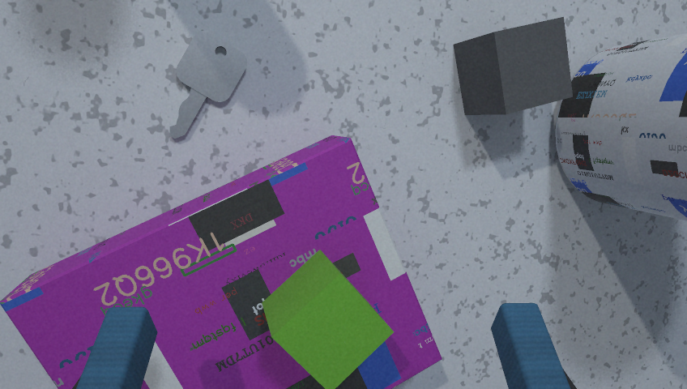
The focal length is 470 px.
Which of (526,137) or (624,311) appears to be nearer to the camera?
(526,137)

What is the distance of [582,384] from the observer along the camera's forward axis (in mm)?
247

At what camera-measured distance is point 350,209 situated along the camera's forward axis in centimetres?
16.7

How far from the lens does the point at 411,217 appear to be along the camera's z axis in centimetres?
20.5

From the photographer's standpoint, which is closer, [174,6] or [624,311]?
[174,6]

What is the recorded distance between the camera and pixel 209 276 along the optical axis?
157 millimetres

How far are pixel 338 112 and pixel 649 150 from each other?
0.376 feet

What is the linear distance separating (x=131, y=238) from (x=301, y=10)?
0.103 m

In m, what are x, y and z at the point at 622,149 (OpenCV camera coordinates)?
(0.106, -0.017, 0.180)

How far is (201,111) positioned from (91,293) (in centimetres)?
7.3

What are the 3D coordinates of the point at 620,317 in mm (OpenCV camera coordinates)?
(145, 64, 247)

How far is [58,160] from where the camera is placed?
0.165 m

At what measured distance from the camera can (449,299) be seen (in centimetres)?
21.7

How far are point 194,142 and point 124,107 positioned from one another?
0.027 meters

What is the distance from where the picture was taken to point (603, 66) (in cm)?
19.8

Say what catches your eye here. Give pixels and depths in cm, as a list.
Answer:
- box [228,278]: 15.9 cm
- block [324,322]: 14.1 cm
- key [206,76]: 17.1 cm

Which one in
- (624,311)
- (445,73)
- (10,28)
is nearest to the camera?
(10,28)

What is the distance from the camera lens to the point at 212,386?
16.3 centimetres
